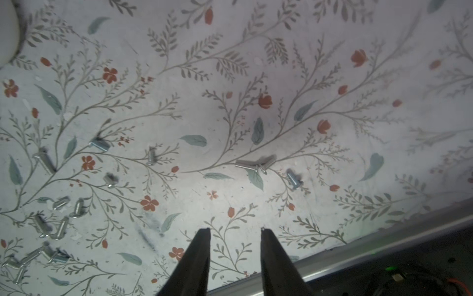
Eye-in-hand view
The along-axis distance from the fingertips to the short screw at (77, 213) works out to 7 cm.
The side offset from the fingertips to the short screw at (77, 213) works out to 17 cm left.
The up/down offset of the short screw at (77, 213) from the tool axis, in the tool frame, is 5 cm down.
